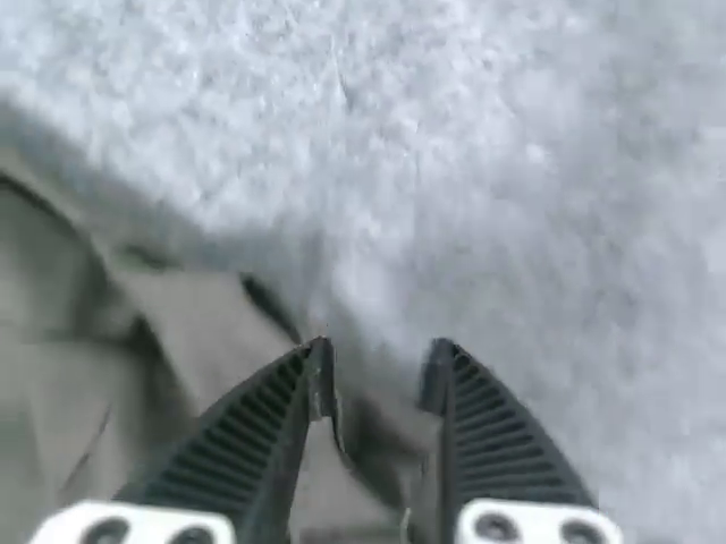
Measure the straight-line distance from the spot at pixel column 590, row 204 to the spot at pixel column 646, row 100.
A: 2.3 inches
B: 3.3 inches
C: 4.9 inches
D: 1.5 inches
D
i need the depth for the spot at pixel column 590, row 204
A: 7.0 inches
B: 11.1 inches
A
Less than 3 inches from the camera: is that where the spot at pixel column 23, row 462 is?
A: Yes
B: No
B
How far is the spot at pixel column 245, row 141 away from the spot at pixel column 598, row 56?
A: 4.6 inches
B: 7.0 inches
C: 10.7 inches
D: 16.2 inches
A
